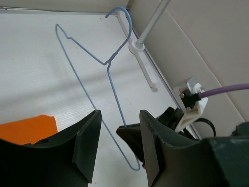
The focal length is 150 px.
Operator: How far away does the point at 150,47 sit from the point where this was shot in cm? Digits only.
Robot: 66.4
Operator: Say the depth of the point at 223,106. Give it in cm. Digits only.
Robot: 49.1
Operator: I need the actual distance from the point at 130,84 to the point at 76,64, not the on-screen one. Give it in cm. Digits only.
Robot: 18.5
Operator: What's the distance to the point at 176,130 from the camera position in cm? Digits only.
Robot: 21.0
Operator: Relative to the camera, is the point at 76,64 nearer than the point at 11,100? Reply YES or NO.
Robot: NO
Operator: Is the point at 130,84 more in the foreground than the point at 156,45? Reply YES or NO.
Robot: YES
